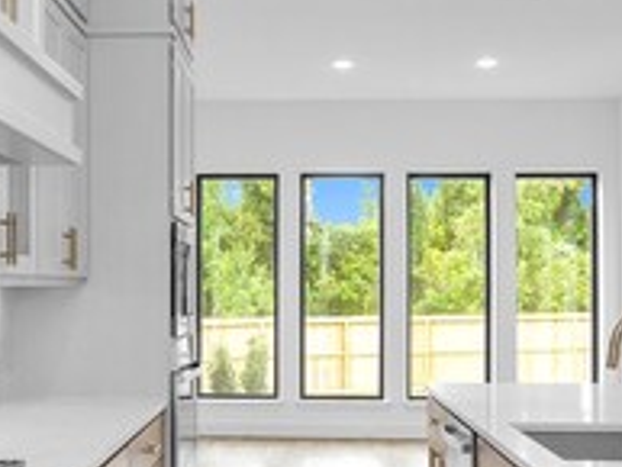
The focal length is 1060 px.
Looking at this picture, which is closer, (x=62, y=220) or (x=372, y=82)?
(x=62, y=220)

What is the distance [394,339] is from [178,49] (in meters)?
4.91

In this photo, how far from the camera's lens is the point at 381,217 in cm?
868

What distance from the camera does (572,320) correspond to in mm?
8806

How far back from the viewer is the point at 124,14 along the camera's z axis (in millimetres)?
3946

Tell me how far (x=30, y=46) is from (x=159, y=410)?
1.86 m

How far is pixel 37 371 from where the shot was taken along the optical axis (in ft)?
12.7

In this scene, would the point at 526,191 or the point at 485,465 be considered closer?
the point at 485,465

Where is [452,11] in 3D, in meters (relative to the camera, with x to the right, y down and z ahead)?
(0.76, -1.21, 5.94)

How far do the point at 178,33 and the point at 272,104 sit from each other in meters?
4.58

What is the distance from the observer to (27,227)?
3109 mm

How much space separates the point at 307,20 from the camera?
606 cm

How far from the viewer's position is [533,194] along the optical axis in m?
8.78

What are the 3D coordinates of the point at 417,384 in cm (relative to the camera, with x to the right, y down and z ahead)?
(85, 124, 863)

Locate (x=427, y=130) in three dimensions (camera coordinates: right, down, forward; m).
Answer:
(0.92, -0.82, 8.72)

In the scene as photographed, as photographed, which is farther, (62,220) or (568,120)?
(568,120)

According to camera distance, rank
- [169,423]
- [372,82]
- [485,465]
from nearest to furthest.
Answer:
1. [485,465]
2. [169,423]
3. [372,82]

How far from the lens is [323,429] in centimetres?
856

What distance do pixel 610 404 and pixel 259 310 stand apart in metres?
5.13

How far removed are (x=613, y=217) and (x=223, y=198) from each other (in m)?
3.13

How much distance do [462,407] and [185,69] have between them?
1779mm

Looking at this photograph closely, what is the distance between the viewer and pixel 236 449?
7.93 m

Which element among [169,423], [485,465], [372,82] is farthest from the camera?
[372,82]
